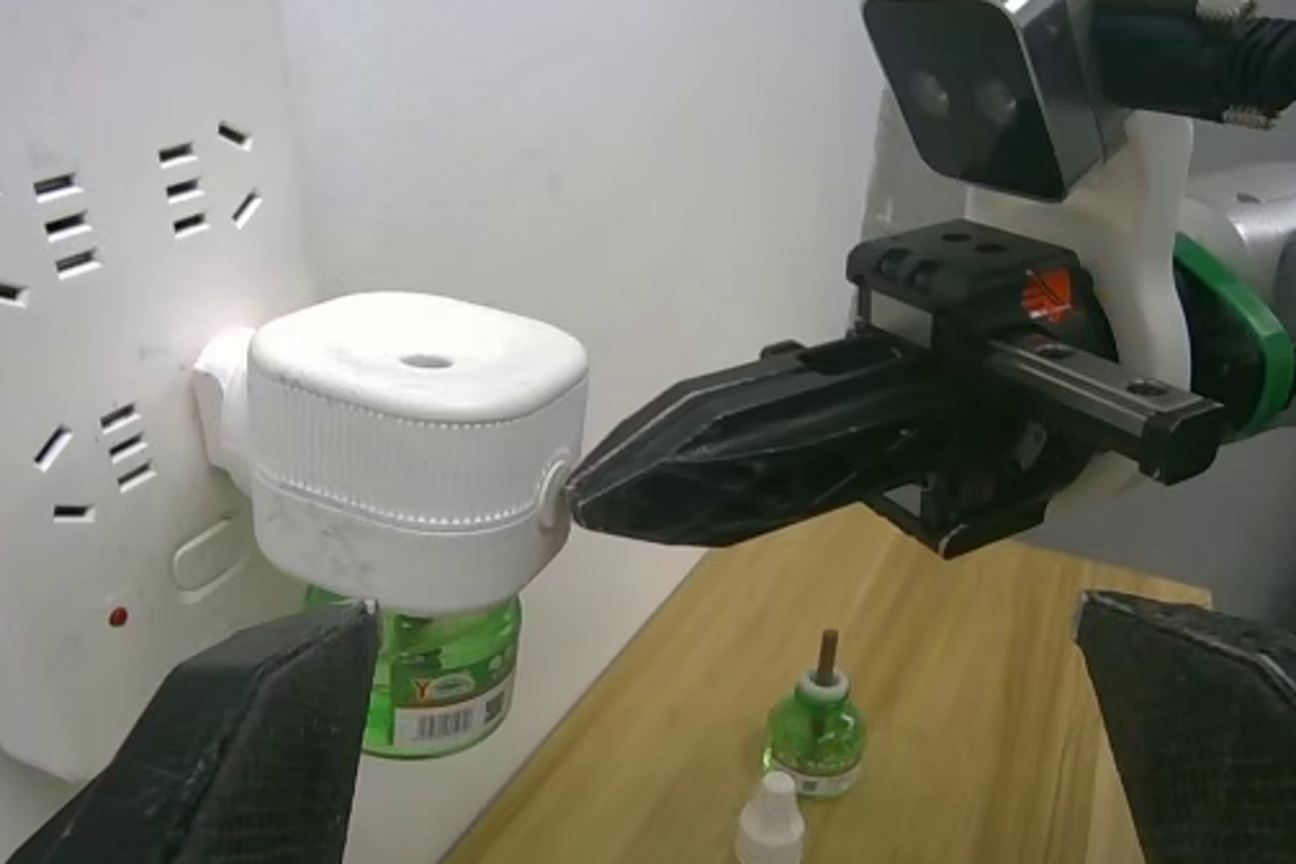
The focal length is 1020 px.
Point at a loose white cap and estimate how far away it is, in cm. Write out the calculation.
Location: (767, 826)
Edges: (739, 825), (803, 825)
Size in pixels = 803 − 739 = 64 px
Physical size ≈ 2.6 cm
Depth = focal length × physical size ÷ size in pixels = 1020 × 2.6 ÷ 64 = 41.4 cm
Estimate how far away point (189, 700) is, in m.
0.07
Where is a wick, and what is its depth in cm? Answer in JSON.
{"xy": [826, 657], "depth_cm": 42.3}
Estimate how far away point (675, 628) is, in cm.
55.1
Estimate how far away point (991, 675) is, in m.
0.54
